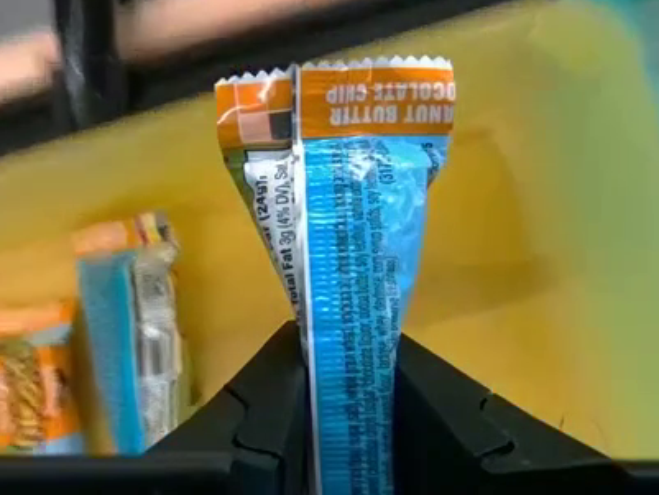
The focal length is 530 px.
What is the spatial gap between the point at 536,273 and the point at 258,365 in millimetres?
140

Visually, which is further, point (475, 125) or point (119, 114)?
point (475, 125)

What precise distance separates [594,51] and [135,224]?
0.170 meters

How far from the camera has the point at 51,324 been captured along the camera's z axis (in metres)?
0.178

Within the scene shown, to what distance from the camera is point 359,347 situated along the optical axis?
80 mm

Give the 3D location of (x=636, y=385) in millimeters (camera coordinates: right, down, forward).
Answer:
(109, 49, 193)

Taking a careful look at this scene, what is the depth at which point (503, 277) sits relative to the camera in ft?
0.636

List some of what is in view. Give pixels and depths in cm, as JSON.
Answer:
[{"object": "yellow bin", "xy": [543, 288], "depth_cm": 19.4}]

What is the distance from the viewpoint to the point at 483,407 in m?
0.071

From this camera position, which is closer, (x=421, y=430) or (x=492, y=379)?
(x=421, y=430)

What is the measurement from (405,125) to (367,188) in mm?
13

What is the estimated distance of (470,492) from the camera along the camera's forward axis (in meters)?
0.059

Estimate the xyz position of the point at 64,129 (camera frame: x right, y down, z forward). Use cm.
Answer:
(-8.3, -3.7, 16.2)

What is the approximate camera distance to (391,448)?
3.19 inches

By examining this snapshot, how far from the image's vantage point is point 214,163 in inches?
7.44

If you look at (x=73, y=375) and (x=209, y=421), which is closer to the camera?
(x=209, y=421)

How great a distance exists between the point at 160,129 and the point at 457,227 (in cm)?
10.9

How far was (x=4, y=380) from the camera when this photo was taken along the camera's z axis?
171mm
